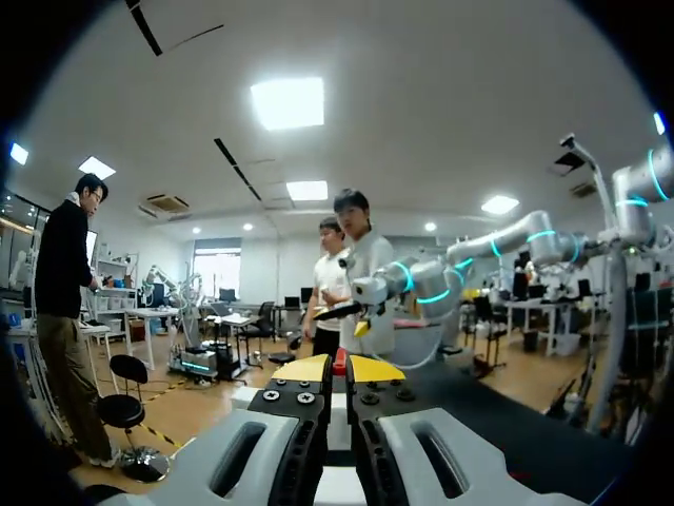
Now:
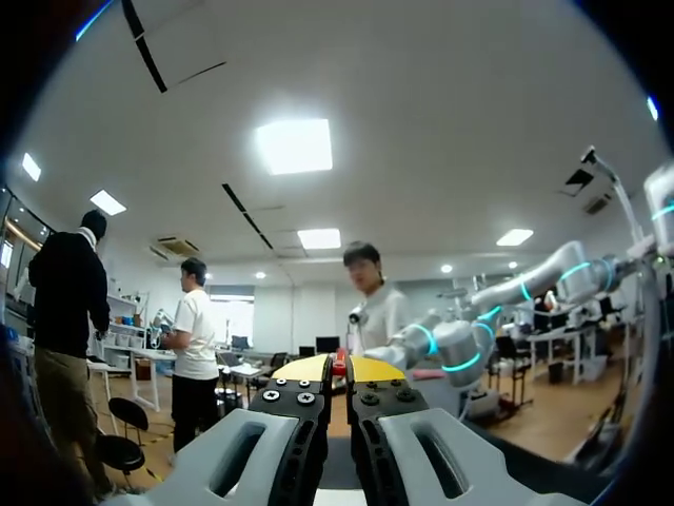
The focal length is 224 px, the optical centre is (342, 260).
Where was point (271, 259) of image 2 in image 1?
[258, 211]
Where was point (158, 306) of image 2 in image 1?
[149, 263]
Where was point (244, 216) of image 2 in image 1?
[235, 169]
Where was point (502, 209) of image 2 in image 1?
[489, 176]
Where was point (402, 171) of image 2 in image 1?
[392, 130]
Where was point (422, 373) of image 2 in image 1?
[404, 323]
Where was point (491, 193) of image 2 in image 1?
[478, 159]
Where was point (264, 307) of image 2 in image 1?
[251, 259]
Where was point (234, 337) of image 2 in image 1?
[221, 290]
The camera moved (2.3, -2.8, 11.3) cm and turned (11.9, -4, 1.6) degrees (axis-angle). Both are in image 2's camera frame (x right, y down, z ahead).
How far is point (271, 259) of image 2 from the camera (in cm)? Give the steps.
Match in image 1: (258, 211)
Lens distortion: small
Without the rotation = (258, 211) rotated by (-11.9, 4, -1.6) degrees = (276, 261)
Disparity in x = 276 - 271 = 5 px, too small to triangulate
Depth ≈ 399.2 cm
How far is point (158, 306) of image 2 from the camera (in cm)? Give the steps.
Match in image 1: (149, 263)
Lens distortion: too large to triangulate
Depth ≈ 368.7 cm
